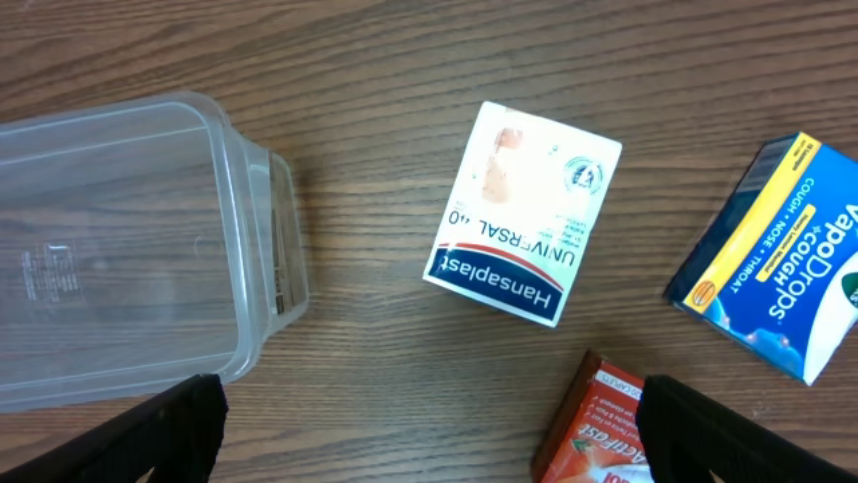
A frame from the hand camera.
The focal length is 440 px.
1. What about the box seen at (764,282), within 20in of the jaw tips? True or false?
True.
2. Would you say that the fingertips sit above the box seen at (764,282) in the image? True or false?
False.
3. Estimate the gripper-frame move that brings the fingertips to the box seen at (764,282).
7.2in right, 1.8in down, 5.2in forward.
